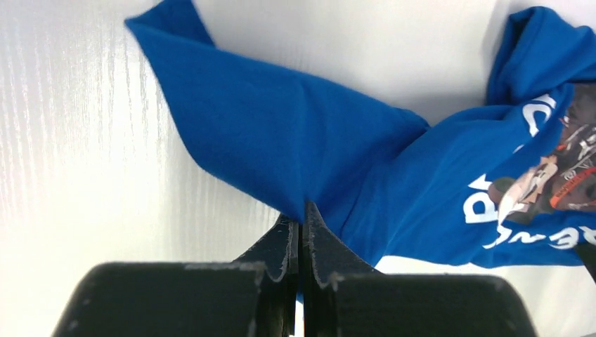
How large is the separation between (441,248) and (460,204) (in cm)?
4.6

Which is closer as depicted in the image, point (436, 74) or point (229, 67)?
point (229, 67)

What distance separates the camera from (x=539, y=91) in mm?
228

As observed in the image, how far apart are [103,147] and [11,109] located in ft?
0.142

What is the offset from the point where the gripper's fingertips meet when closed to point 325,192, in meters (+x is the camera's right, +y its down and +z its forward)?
(0.015, -0.004, 0.041)

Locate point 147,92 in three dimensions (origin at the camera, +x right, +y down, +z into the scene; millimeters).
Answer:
(-88, -45, 171)

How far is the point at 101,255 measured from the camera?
19.5 centimetres

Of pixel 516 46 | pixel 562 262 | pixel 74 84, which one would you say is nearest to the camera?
pixel 74 84

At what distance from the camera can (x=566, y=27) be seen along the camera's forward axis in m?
0.216

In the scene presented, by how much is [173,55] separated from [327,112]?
0.090 metres

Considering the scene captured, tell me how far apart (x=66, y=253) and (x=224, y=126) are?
13.0 centimetres

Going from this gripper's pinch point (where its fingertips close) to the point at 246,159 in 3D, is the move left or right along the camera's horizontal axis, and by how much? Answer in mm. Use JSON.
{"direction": "left", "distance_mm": 31}

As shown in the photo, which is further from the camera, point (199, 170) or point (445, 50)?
point (445, 50)

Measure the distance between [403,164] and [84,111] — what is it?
0.188 m

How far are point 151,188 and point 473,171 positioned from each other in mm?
225

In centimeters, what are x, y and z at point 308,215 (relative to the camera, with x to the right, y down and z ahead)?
(0.2, 1.8, 11.9)

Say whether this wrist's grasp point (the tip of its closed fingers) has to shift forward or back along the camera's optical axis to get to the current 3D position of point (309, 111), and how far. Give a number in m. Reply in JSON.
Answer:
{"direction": "forward", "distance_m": 0.027}

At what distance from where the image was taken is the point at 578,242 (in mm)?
295

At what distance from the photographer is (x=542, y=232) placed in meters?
0.285

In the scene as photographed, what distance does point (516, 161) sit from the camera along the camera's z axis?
24.3 centimetres

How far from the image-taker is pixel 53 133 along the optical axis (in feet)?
0.534

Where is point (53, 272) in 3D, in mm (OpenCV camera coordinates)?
(-158, 64, 189)

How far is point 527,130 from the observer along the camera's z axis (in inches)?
8.49

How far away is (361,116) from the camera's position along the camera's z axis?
19.0cm

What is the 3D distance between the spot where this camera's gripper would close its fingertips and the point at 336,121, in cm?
6.3

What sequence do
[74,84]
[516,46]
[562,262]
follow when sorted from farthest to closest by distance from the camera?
[562,262]
[516,46]
[74,84]
